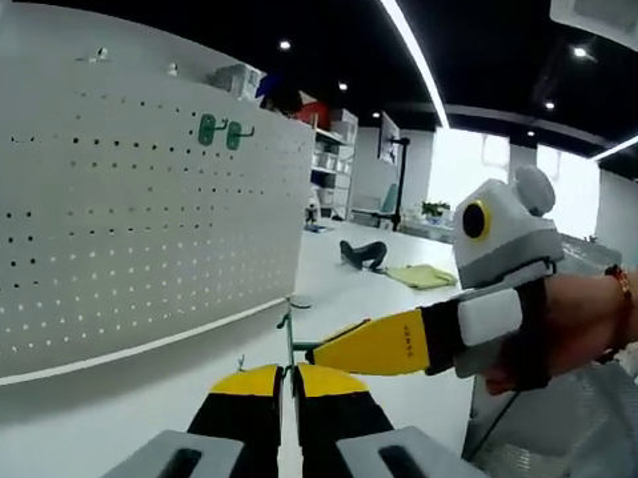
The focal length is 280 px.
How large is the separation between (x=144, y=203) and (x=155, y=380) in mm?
225

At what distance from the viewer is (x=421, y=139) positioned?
5389mm

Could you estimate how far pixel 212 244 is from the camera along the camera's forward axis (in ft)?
1.323

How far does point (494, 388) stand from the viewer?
5.64 inches

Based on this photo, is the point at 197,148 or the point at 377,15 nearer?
the point at 197,148

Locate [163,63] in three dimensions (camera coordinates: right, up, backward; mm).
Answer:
(-1579, 1870, -2206)

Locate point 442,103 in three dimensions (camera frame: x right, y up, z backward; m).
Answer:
(2.124, 2.202, -3.973)

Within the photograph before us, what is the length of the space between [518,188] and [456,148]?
5.928 meters

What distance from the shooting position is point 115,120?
23.2 cm

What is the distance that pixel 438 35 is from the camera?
2479 mm

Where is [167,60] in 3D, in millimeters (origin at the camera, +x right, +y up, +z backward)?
(-1553, 1919, -2234)

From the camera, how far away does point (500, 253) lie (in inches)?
5.80

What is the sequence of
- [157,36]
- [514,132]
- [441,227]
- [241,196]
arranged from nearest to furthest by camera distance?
[241,196]
[157,36]
[441,227]
[514,132]

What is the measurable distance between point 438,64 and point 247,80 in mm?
2686

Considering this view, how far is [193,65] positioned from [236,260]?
3.163m

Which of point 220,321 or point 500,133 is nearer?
point 220,321

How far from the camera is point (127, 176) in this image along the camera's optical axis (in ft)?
0.867

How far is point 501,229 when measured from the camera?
14.5 centimetres

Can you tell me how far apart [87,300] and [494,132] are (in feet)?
20.836

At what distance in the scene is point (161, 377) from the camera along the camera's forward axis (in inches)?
11.25

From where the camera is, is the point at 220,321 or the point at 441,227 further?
the point at 441,227

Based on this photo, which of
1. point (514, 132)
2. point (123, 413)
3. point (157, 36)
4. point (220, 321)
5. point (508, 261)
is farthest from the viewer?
point (514, 132)

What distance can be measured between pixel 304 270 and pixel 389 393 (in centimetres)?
53.5
